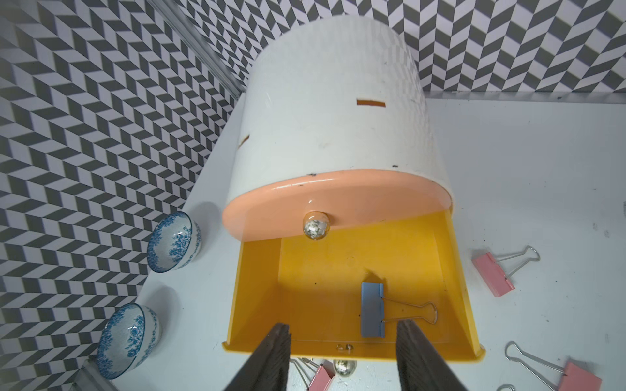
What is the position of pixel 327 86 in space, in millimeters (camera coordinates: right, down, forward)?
(2, -90, 180)

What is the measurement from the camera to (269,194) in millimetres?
154

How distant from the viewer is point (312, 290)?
0.28 m

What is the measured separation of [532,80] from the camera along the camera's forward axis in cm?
36.0

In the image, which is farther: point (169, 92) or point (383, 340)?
point (169, 92)

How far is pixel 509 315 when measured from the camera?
283 mm

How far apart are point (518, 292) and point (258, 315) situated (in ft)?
1.10

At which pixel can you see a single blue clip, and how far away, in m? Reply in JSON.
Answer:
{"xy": [372, 309], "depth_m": 0.244}

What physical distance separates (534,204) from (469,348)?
257 millimetres

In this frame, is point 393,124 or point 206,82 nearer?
point 393,124

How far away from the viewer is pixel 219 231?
480 mm

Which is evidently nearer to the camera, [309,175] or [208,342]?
[309,175]

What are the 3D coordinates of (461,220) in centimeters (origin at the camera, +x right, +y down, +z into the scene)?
(21.2, 2.5, 34.0)

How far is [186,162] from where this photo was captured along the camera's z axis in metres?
0.61

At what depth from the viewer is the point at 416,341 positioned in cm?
7.6

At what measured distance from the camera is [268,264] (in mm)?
287

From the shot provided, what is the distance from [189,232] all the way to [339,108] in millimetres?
484

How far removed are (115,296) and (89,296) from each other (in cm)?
4.7
